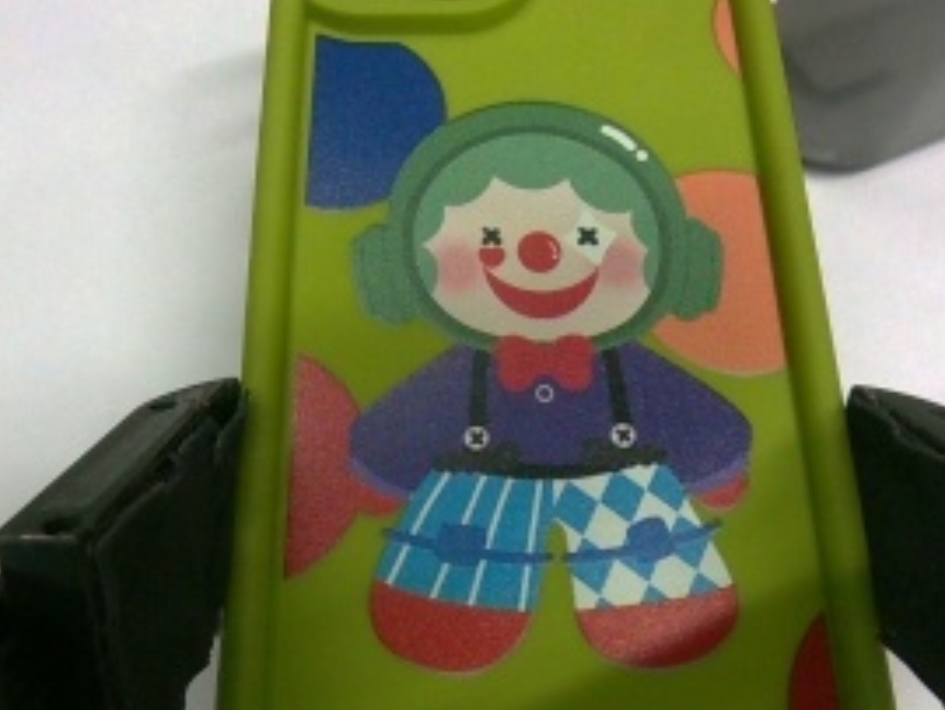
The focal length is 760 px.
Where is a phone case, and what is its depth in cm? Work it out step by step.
Position in the image: (554, 620)
Edge pixels: (253, 400), (838, 400)
Size in pixels = 838 − 253 = 585 px
Actual size ≈ 6.8 cm
Depth = focal length × actual size ÷ size in pixels = 760 × 6.8 ÷ 585 = 8.8 cm
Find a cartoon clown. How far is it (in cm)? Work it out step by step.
Position in the image: (547, 445)
Edge pixels: (390, 388), (712, 388)
Size in pixels = 712 − 390 = 322 px
Actual size ≈ 3.8 cm
Depth = focal length × actual size ÷ size in pixels = 760 × 3.8 ÷ 322 = 9.0 cm
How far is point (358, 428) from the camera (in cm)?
8.8
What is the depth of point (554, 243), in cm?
9.4
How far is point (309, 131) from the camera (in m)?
0.100
